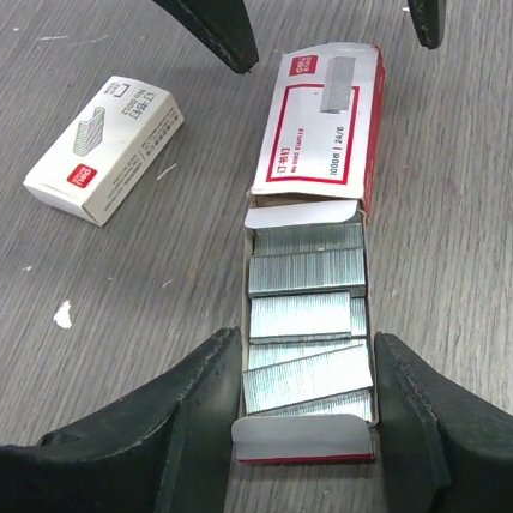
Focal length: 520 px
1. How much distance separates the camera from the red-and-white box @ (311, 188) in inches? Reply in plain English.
From the viewpoint of this photo, the red-and-white box @ (311, 188) is 6.4 in away.
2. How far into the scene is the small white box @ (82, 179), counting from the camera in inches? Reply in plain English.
Seen from the camera, the small white box @ (82, 179) lies at a depth of 7.1 in.
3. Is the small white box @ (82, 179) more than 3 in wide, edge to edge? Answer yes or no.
no
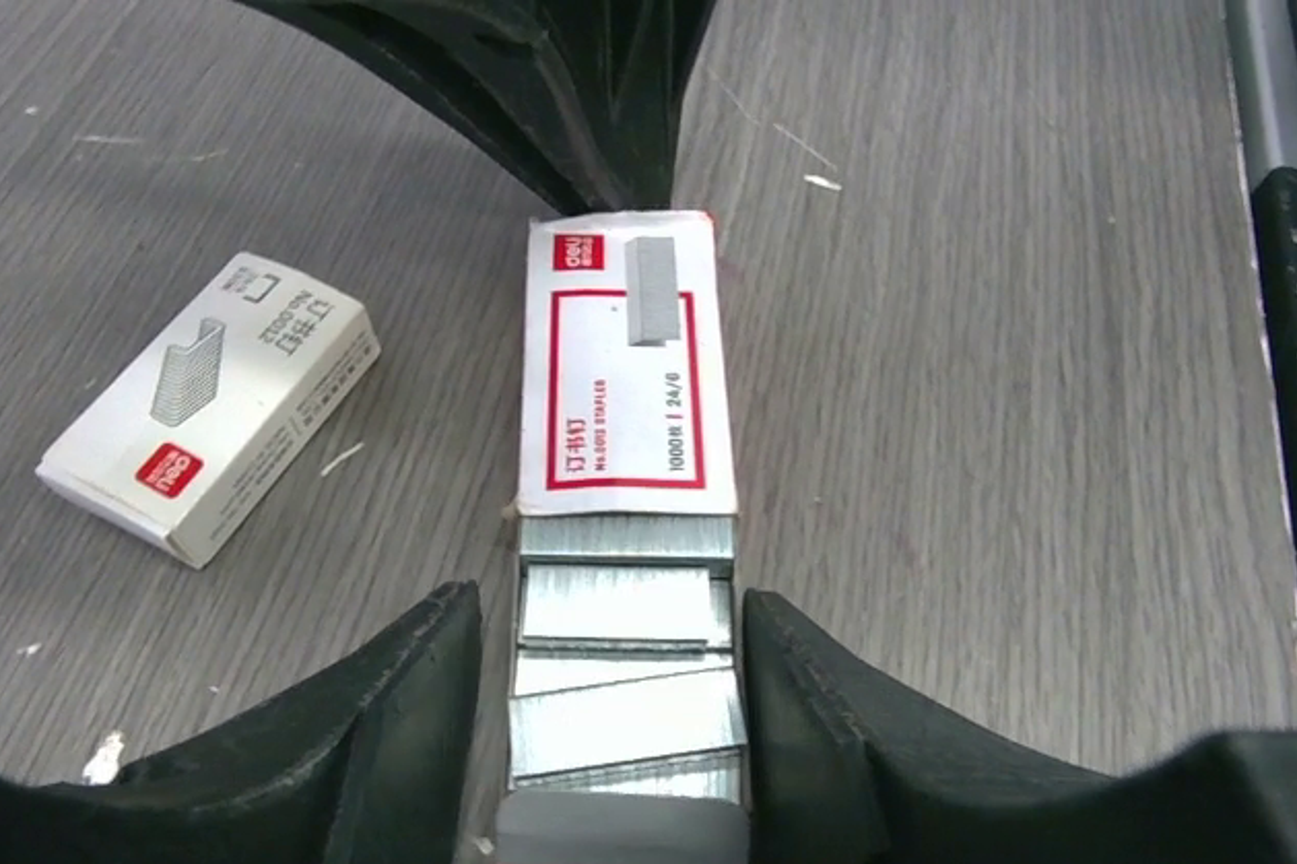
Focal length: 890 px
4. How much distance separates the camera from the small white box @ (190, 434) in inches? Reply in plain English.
From the viewpoint of this photo, the small white box @ (190, 434) is 6.0 in away.
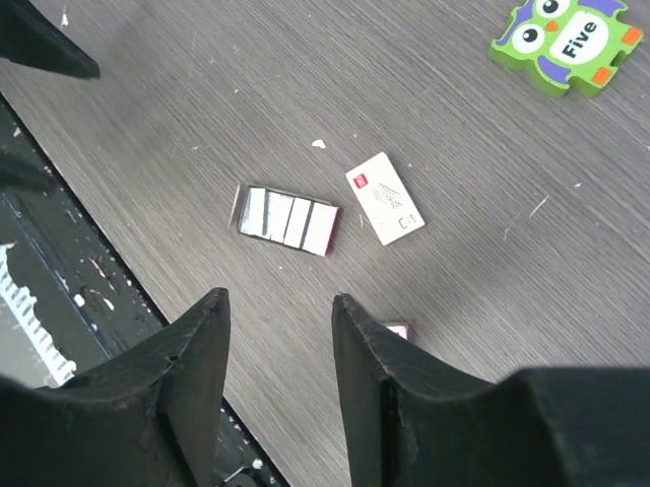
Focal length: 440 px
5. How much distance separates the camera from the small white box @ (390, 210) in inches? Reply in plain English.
From the viewpoint of this photo, the small white box @ (390, 210) is 11.5 in away.
